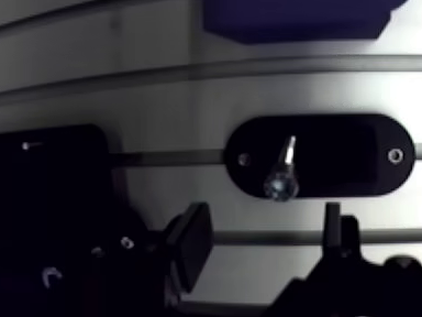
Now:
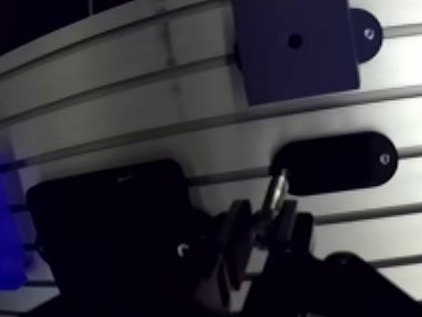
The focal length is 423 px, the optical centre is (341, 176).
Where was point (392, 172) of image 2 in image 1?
[405, 177]
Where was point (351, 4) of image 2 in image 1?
out of view
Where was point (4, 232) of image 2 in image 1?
out of view
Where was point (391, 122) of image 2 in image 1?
[411, 105]
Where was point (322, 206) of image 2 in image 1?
[295, 217]
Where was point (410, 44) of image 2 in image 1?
out of view
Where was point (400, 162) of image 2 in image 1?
[417, 164]
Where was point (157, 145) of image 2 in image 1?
[79, 103]
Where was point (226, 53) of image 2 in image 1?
out of view
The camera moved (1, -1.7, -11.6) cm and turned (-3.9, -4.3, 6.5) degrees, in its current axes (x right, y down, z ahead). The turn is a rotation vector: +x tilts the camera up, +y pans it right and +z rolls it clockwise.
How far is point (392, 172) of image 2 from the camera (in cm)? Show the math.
Match in image 1: (405, 177)
Lens distortion: small
Without the rotation = (405, 177) rotated by (3.9, 4.3, -6.5) degrees = (436, 139)
Shift in x = 436 − 392 = 44 px
Pixels from centre = 436 − 341 = 95 px
Depth = (focal length × move right − pixels from centre × move ahead) / shift = (423 × 1 − 95 × (-11.6)) / 44 = (423 − (-1102)) / 44 = 1525 / 44 = 34.7 cm
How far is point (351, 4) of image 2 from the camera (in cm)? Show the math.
Match in image 1: out of view, so can't triangulate
Depth by eye ≈ 31.4 cm
